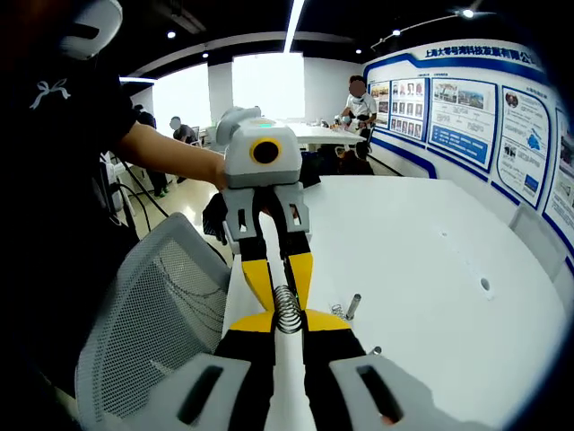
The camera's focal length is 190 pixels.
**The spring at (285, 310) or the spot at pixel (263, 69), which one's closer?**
the spring at (285, 310)

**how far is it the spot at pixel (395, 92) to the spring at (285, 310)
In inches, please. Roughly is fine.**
155 inches

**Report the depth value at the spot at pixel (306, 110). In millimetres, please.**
3869 millimetres

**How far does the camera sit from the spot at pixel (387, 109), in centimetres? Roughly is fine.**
294 centimetres

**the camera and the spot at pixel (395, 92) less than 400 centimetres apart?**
yes

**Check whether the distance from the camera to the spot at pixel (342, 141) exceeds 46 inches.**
yes

